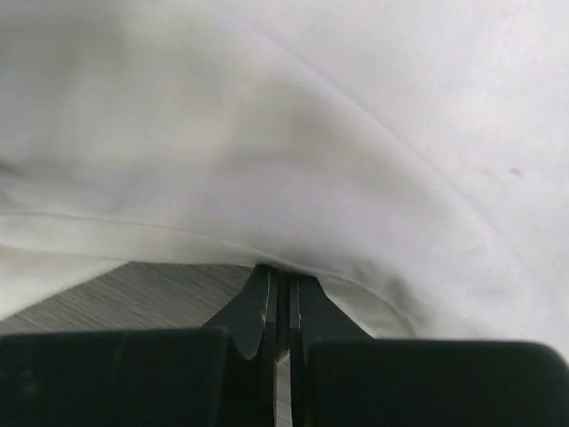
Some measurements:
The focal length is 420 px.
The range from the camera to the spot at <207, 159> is 14.0 cm.
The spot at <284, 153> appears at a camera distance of 14.0 cm.
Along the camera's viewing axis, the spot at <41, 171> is 13.8 cm out.
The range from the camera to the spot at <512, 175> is 14.1 cm.
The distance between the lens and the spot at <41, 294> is 14.6 cm.
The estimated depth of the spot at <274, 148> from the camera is 13.9 cm.
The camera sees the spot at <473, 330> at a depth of 13.9 cm.
